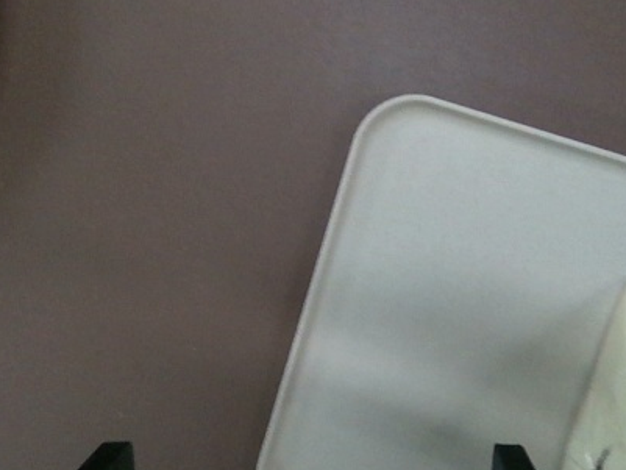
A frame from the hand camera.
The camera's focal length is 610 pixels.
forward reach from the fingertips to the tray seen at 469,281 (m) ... 0.180
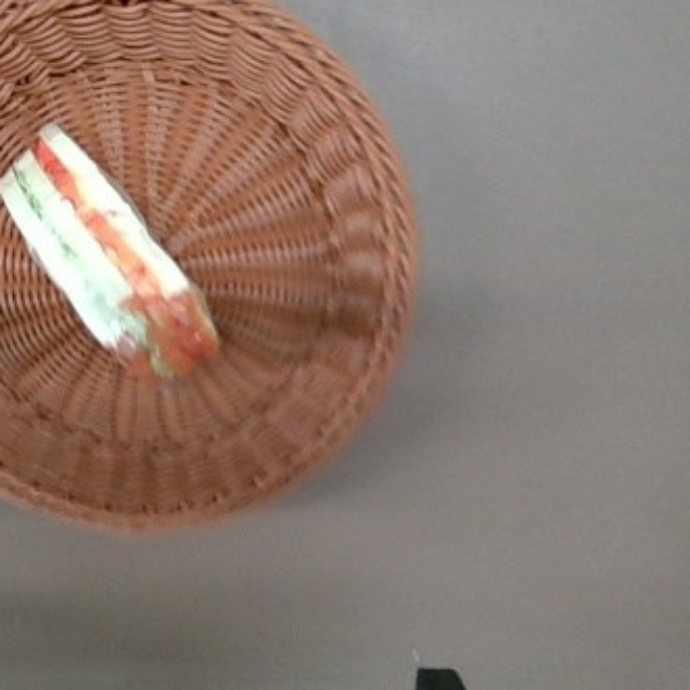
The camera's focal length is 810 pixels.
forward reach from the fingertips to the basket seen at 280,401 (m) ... 0.321
